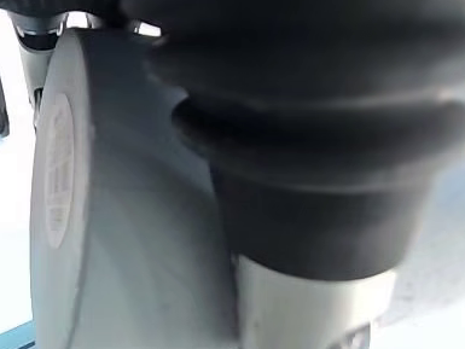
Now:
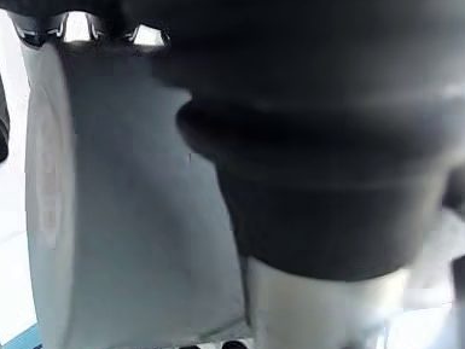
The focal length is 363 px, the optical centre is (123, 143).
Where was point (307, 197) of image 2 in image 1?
on the gripper
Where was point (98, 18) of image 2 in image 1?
on the gripper
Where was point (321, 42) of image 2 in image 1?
on the gripper
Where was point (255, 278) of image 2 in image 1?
on the gripper
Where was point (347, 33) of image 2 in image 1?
on the gripper
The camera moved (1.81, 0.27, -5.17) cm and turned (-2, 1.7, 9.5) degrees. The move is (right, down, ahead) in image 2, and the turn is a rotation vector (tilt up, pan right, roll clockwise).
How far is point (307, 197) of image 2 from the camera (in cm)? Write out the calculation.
In image 1: it moves with the camera, so can't triangulate
Estimated depth ≈ 5.6 cm
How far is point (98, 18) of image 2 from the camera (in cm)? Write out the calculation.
In image 1: it moves with the camera, so can't triangulate
Estimated depth ≈ 10.6 cm
